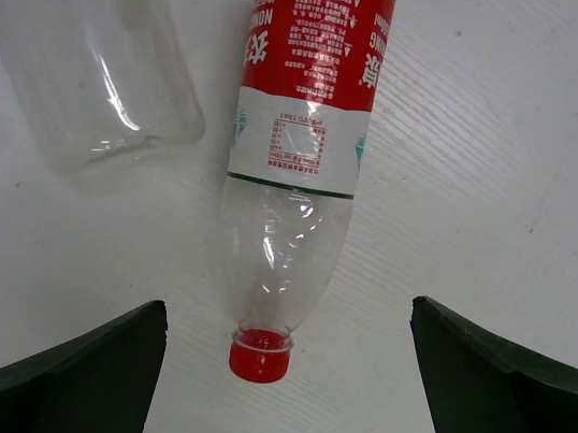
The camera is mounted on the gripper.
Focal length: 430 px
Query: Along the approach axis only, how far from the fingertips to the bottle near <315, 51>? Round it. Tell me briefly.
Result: About 4 inches, forward only.
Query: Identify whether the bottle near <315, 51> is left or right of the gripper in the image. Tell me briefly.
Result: Right, I think.
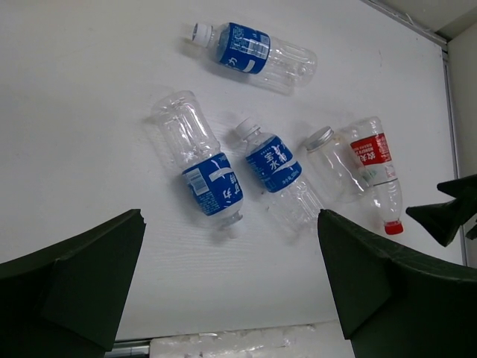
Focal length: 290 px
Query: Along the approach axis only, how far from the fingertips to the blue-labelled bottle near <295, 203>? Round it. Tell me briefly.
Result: About 8 inches, forward only.
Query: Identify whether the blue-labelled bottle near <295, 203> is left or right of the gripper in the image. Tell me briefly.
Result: Right, I think.
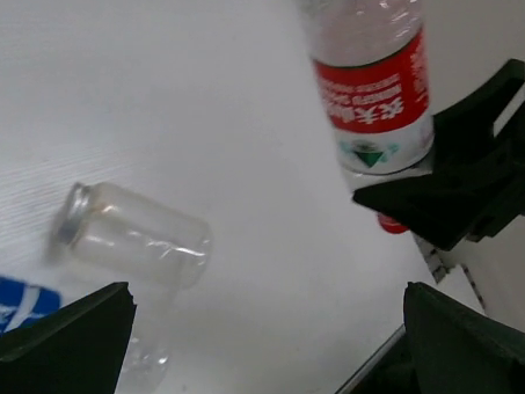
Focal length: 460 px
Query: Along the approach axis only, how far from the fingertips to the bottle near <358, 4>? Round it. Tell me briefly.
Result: About 5 inches, forward only.
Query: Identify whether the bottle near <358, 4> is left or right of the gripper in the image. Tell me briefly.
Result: Right, I think.
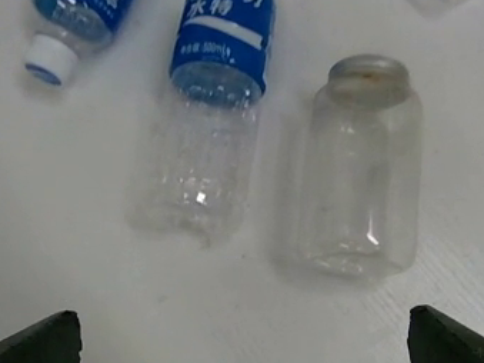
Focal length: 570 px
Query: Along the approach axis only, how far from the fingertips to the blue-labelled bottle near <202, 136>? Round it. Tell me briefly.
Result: About 9 inches, forward only.
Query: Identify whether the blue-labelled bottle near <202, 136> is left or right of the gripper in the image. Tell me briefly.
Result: Left, I think.
